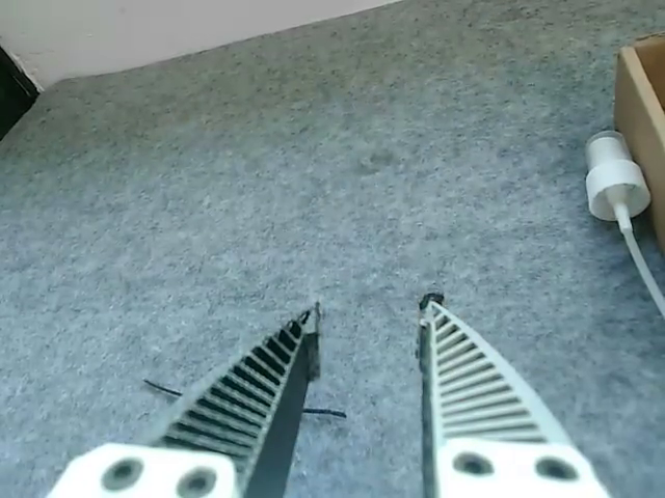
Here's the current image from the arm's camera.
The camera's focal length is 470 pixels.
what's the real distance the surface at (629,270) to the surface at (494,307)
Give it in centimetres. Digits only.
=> 5.6
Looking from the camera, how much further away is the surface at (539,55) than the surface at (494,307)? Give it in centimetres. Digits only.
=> 9.5
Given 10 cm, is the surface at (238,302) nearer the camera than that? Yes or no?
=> no
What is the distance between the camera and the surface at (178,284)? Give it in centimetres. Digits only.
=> 27.5
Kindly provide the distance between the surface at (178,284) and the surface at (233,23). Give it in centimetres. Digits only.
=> 28.7
